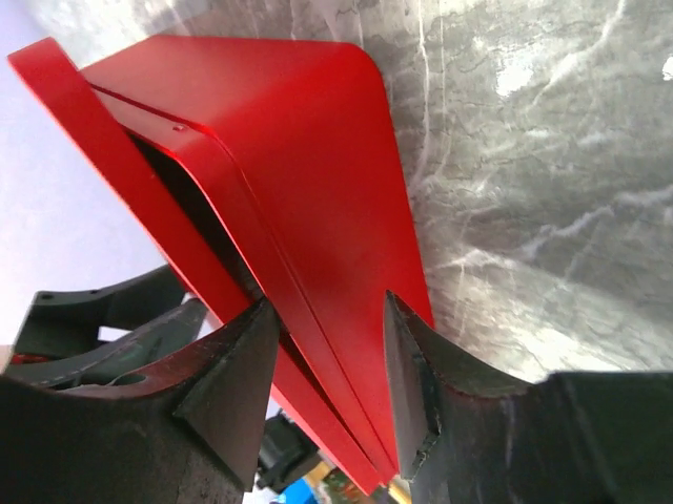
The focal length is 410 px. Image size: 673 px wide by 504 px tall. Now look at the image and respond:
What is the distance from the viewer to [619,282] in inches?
4.28

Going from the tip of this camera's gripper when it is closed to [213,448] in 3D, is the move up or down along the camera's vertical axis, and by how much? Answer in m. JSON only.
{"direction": "down", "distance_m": 0.019}

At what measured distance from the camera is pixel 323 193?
0.411ft

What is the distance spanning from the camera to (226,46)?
16.9 cm

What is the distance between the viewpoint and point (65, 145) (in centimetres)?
58.9

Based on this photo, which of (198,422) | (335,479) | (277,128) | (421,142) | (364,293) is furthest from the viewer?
(335,479)

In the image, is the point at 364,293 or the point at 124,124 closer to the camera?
the point at 124,124

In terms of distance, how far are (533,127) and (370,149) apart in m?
0.05

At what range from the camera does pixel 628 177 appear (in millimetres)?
90

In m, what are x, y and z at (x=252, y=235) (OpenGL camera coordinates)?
(-0.025, 0.004, -0.116)

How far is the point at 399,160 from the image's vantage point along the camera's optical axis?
0.14 meters

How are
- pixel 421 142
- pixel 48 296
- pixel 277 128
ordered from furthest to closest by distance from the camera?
pixel 48 296
pixel 421 142
pixel 277 128

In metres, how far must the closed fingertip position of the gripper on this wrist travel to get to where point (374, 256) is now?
0.02

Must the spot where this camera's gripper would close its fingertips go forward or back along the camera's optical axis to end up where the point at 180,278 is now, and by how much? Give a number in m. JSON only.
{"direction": "forward", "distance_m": 0.184}

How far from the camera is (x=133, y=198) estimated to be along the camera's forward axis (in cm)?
11.0

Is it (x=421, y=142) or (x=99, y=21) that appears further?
(x=99, y=21)

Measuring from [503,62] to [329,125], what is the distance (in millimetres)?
48

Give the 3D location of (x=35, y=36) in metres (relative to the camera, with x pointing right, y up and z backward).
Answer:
(-0.411, 0.285, -0.544)

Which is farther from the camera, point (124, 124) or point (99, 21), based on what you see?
point (99, 21)

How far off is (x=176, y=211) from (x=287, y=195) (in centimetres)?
3.2

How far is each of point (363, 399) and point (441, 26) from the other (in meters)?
0.16

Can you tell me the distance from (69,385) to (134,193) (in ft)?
0.66

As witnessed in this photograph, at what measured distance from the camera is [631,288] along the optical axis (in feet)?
0.35

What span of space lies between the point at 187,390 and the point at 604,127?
0.10 m

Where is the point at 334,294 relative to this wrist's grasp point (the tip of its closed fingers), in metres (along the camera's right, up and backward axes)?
(0.002, 0.003, 0.001)

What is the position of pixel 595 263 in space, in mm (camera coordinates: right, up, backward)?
(68, -3, -111)

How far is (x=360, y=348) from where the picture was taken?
17.3 centimetres
